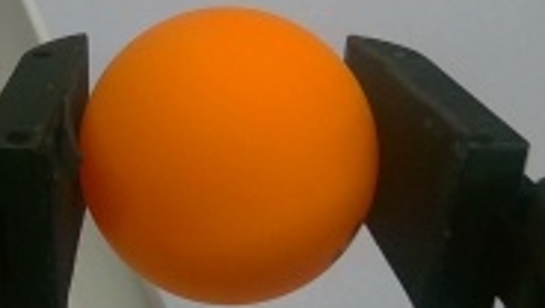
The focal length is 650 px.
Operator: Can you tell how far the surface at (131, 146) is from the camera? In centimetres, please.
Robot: 8.2 cm.
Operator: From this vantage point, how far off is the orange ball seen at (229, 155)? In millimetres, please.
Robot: The depth is 81 mm.
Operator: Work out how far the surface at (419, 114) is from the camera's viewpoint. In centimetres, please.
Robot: Around 8.8 cm.
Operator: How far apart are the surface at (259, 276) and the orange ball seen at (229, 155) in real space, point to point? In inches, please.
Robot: About 0.7 in.
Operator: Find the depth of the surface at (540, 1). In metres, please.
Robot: 0.355 m from the camera.
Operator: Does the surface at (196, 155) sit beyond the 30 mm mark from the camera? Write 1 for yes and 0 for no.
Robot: 1
